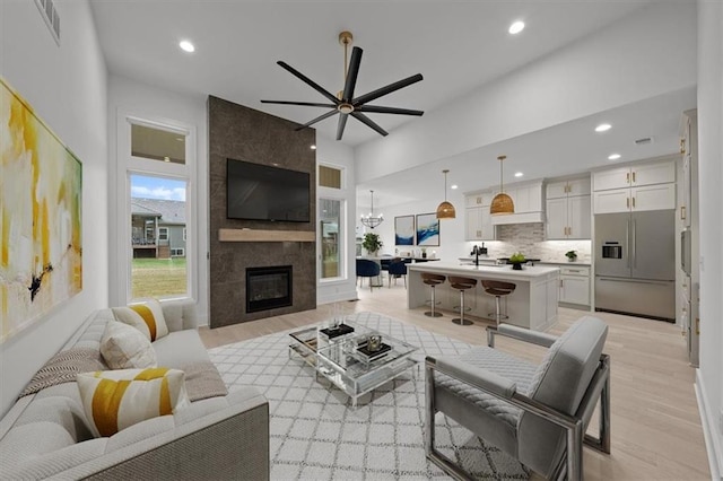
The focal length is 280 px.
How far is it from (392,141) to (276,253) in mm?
2867

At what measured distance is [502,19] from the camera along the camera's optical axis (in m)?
2.59

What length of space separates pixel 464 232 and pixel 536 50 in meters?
4.87

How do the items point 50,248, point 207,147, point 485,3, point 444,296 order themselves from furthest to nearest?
point 444,296, point 207,147, point 485,3, point 50,248

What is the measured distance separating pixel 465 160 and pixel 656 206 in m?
3.15

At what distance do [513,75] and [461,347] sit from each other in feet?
10.8

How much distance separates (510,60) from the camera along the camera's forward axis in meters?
3.14

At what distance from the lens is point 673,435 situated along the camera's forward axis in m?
1.83

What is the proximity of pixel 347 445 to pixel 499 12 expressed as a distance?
12.1ft

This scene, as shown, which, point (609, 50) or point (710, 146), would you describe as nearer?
point (710, 146)

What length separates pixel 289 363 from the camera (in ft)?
9.36

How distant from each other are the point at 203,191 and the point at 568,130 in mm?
4810

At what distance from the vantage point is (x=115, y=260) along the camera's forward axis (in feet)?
11.5

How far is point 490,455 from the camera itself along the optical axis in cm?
164

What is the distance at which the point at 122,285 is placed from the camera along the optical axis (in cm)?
357

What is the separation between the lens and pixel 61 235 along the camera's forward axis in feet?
5.21

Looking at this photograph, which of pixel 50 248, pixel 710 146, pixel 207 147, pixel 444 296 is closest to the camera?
pixel 50 248

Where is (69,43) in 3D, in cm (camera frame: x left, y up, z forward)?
(197, 133, 188)

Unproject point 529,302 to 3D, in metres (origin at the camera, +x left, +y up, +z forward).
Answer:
(-2.35, -0.86, 3.90)

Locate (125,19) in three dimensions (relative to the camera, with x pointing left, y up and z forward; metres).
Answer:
(2.24, 2.10, 2.64)

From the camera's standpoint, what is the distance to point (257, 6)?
2.49 meters

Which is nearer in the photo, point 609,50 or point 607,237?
point 609,50
